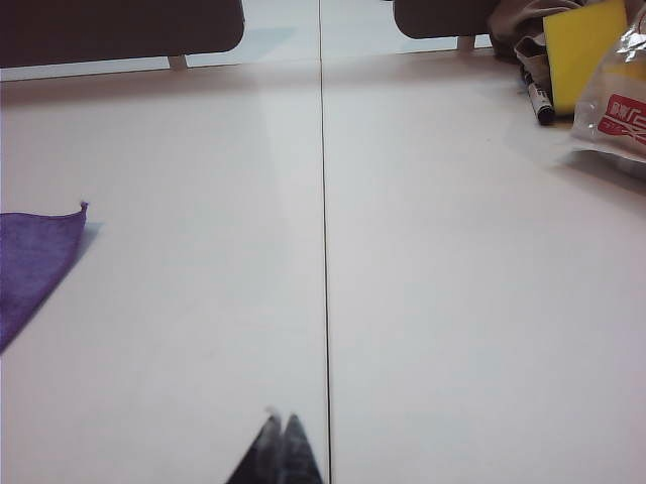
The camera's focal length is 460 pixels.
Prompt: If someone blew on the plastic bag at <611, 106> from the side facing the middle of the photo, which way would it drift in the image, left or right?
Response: Right.

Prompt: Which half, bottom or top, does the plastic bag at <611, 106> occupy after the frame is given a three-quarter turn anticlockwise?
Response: Bottom.

